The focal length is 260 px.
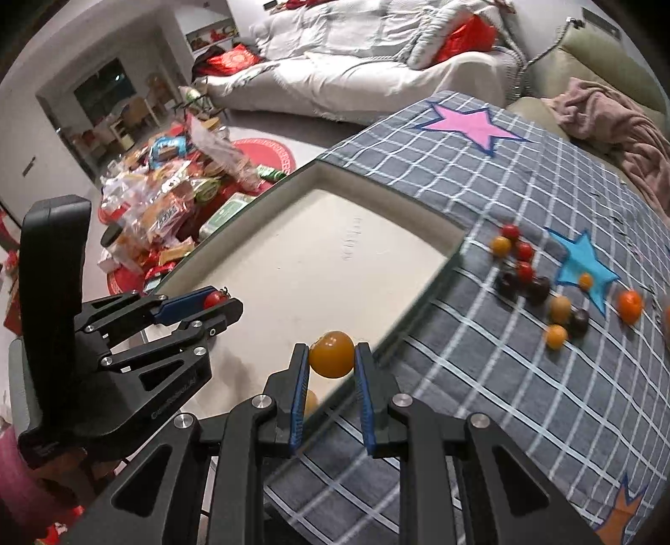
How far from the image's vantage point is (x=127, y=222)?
49.1cm

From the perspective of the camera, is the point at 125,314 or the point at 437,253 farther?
the point at 437,253

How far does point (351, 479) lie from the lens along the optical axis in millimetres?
148

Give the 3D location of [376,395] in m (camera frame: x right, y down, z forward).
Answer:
(0.013, 0.039, 0.077)

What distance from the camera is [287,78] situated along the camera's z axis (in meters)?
1.249

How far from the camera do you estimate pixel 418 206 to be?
0.248 m

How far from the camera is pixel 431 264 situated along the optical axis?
237mm

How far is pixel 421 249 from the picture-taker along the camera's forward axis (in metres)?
0.247

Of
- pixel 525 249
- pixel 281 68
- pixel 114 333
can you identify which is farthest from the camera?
pixel 281 68

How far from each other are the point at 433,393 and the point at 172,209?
645 mm

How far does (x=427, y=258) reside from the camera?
24.1 centimetres

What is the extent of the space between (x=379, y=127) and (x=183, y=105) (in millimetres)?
2408

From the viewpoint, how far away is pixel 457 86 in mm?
665

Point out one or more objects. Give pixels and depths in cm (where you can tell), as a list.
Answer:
- blue star (584, 264)
- orange (630, 305)
- yellow cherry tomato (331, 354): 10.7 cm

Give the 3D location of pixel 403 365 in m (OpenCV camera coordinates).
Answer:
(0.055, 0.073, 0.193)

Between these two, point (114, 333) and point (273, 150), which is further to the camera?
point (273, 150)

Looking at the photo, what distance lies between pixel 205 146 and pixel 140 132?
4835mm

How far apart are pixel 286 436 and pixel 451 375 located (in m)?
0.163
